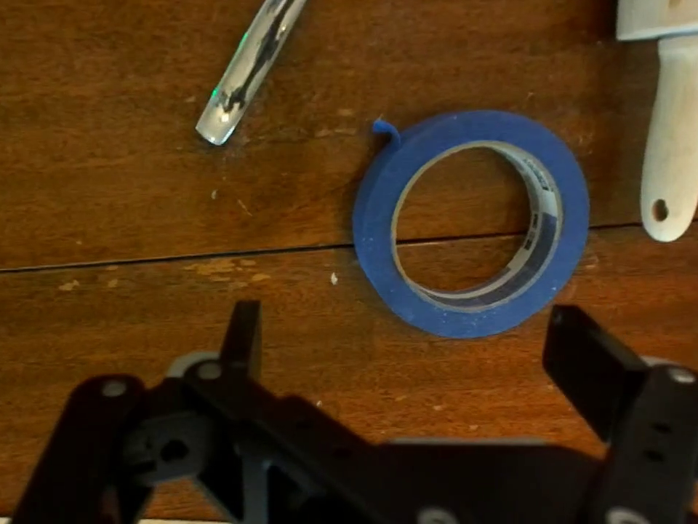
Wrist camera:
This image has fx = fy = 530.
Q1. For a two-finger grasp, how wide is the tape in centimeters? No need to be exact. Just the number.
A1. 11

Q2. What's the 3D distance the wooden board seen at column 30, row 330 to the tape seen at column 476, row 311 in centimeters? No need to be exact. Just the number.
A2. 22

Q3. What depth does the camera see the tape at in centimeters? No need to be exact. Just the number.
A3. 26

